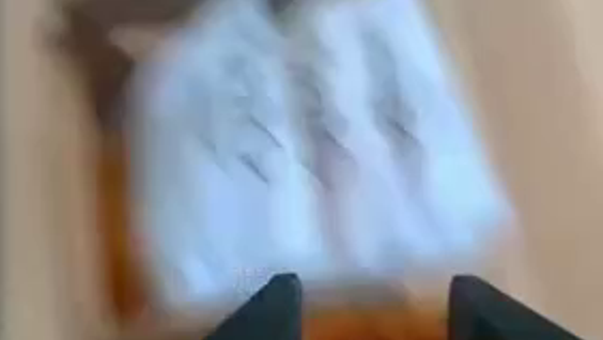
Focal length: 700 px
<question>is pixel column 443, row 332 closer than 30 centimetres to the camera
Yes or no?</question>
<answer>yes</answer>
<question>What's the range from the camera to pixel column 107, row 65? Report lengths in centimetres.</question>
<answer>approximately 17.9 centimetres</answer>
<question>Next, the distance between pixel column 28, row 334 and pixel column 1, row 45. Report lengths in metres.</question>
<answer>approximately 0.095 metres</answer>
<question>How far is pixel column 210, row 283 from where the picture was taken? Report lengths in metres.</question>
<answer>approximately 0.155 metres</answer>
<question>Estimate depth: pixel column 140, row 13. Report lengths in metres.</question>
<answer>approximately 0.171 metres</answer>
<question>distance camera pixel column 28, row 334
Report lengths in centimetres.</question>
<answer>approximately 19.2 centimetres</answer>
